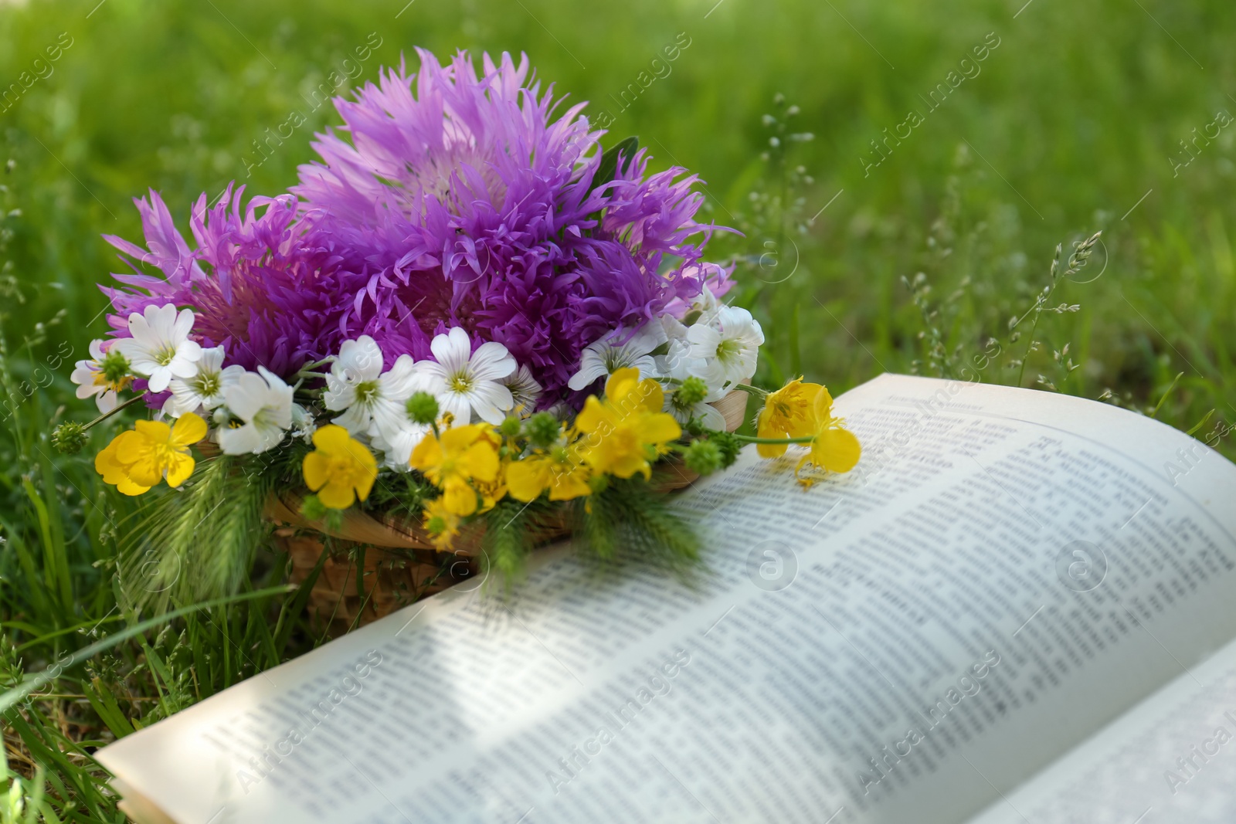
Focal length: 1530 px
the bouquet of wildflowers @ (432, 336) est. width:
151 millimeters
longest side of the yellow buttercup flower @ (151, 455):
24 millimeters
